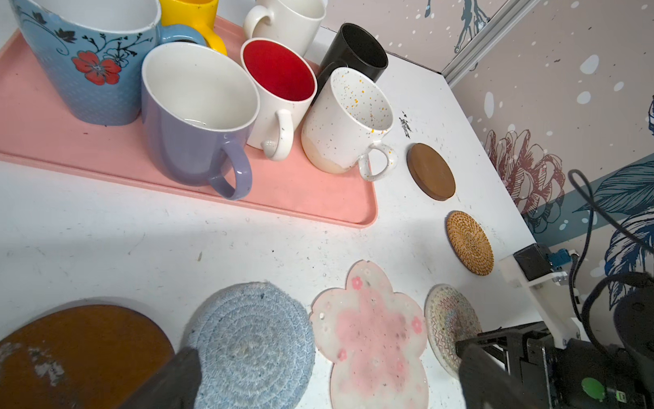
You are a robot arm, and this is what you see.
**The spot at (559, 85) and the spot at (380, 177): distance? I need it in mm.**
580

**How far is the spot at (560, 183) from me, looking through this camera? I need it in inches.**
24.0

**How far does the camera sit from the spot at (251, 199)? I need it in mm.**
291

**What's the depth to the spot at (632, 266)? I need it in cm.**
52.0

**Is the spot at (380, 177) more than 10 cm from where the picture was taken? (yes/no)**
Yes.

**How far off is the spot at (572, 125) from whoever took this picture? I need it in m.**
0.586

